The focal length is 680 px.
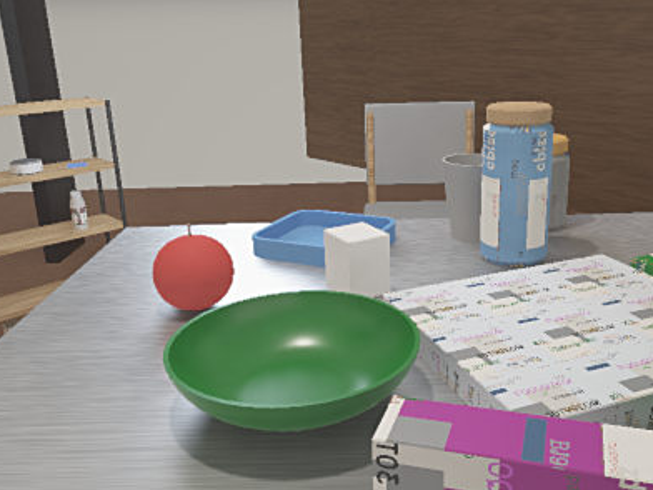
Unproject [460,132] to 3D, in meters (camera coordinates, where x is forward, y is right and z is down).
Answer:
(2.569, 0.518, -0.433)

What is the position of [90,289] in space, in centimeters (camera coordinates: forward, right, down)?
(61.5, -20.9, 3.9)

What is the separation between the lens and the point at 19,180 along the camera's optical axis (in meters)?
1.92

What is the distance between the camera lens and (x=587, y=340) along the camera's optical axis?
0.42 metres

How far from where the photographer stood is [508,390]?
371 millimetres

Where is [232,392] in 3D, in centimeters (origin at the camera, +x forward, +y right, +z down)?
(42.3, -5.8, 9.1)

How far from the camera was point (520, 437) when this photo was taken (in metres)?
0.29

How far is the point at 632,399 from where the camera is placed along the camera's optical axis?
356mm

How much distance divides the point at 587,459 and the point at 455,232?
1.435 ft

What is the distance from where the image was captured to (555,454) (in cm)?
27.5

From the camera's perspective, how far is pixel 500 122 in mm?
578

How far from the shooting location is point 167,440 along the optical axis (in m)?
0.39

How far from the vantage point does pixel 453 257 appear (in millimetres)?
647
